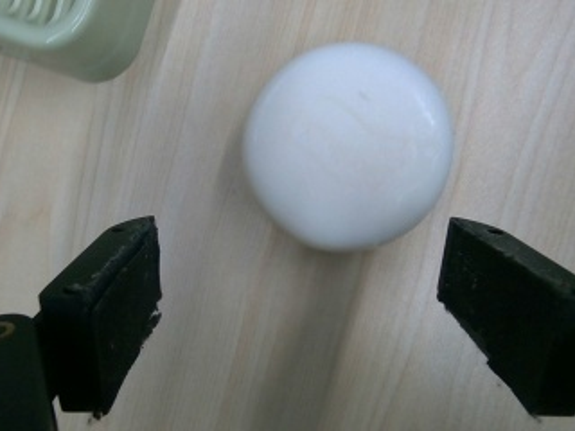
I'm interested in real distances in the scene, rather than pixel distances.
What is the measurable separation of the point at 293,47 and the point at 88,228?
0.112 meters

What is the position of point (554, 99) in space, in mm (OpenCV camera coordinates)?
(97, -42, 147)

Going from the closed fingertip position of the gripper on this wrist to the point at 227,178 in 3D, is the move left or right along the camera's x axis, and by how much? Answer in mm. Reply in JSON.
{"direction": "left", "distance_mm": 28}

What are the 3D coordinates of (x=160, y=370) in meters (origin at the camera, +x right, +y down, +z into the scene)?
(-0.053, 0.065, 0.160)

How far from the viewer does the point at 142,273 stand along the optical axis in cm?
8.2

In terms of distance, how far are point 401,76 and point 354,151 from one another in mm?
26

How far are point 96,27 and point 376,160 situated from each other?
0.103 meters

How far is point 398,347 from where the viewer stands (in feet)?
0.502

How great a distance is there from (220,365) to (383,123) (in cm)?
11.3

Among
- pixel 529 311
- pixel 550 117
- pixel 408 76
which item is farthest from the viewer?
pixel 550 117

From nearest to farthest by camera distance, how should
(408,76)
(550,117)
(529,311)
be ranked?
(529,311) → (408,76) → (550,117)

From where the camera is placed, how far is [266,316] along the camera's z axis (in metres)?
0.156

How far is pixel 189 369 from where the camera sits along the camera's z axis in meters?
0.159

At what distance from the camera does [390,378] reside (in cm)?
15.3

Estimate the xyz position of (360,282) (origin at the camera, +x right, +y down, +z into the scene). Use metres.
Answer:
(0.028, 0.026, 0.153)

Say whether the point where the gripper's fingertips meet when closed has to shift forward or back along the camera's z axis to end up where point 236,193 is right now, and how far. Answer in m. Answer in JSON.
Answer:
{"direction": "forward", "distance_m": 0.042}

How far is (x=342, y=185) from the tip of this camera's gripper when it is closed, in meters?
0.021

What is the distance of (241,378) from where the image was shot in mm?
157

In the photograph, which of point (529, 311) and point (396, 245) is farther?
point (396, 245)

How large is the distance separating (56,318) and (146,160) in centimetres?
10.5

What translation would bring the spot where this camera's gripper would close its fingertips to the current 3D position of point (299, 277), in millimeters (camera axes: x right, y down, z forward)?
(1, 17, 41)

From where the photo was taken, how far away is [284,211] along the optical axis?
0.391 ft

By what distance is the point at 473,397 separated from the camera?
0.497 feet

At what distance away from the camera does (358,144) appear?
116 millimetres

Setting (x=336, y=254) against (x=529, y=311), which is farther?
(x=336, y=254)

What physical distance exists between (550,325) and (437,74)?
0.109m
